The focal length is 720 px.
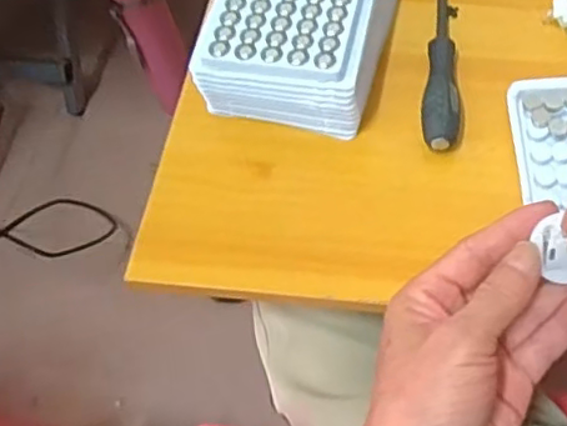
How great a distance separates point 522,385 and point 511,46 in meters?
0.22

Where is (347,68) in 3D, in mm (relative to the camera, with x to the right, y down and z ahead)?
(36, -80, 392)

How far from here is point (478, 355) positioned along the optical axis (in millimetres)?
306

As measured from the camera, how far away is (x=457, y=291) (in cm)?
34.6

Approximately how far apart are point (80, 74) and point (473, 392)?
2.699 ft

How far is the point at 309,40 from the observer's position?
400 millimetres

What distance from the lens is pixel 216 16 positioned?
16.35 inches

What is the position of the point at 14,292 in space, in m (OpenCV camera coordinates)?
(-0.326, 0.094, 0.949)

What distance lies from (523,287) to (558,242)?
1.10 inches

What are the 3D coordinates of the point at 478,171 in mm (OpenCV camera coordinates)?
(114, -24, 409)

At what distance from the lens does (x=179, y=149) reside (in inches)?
17.39

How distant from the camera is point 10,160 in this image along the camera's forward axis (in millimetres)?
1025

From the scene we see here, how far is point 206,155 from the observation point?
1.442 ft

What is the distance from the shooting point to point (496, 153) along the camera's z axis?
41.2 centimetres

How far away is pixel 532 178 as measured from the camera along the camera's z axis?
0.39 m

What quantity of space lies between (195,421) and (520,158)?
0.56 m
